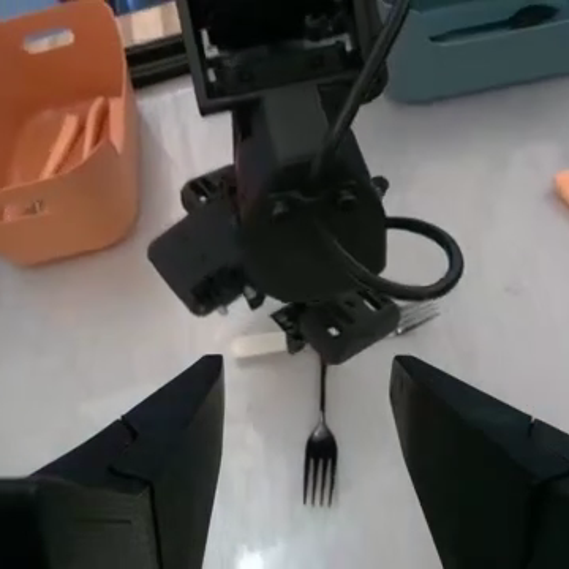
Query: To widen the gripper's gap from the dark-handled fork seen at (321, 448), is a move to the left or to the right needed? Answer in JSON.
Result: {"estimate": "left"}
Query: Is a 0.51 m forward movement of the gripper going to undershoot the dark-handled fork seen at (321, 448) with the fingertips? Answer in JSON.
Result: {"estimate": false}
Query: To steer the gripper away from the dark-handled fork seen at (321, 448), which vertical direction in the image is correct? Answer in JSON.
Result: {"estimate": "up"}
